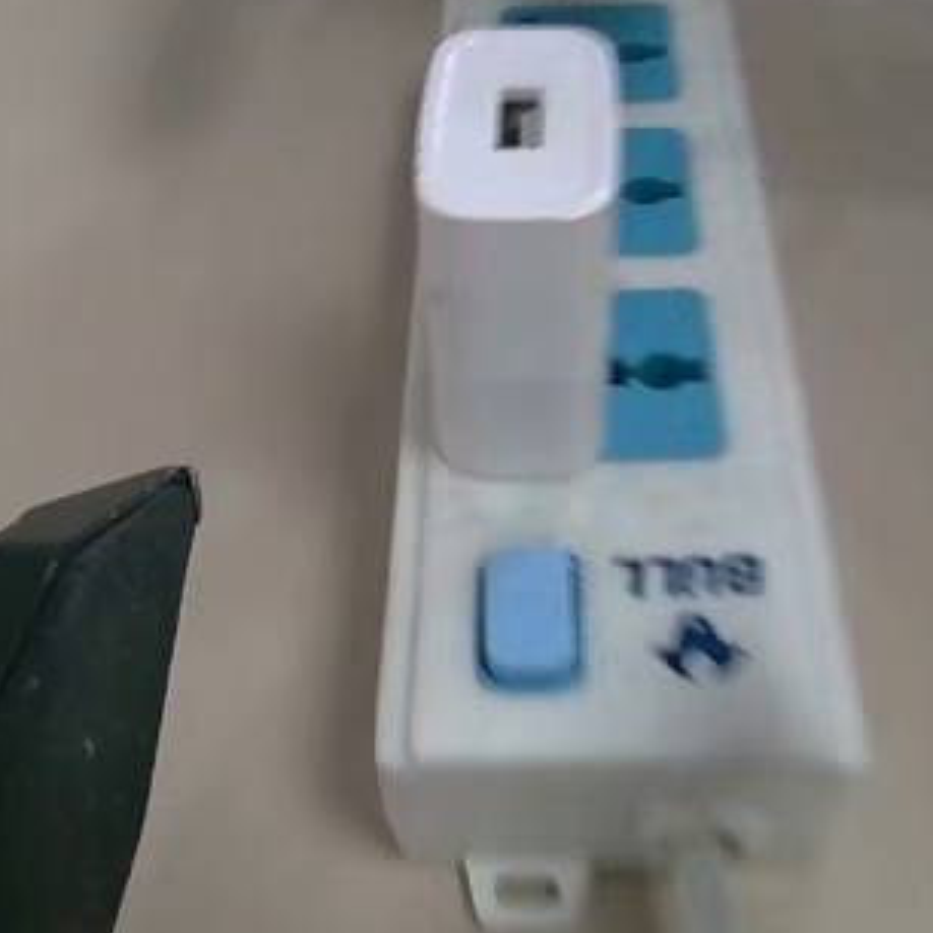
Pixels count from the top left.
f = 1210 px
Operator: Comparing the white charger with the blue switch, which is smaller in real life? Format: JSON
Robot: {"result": "blue switch"}
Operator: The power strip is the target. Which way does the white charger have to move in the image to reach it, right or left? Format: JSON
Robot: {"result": "right"}
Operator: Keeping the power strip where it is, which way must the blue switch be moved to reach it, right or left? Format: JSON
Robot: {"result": "right"}
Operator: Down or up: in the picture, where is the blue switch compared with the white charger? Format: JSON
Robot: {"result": "down"}
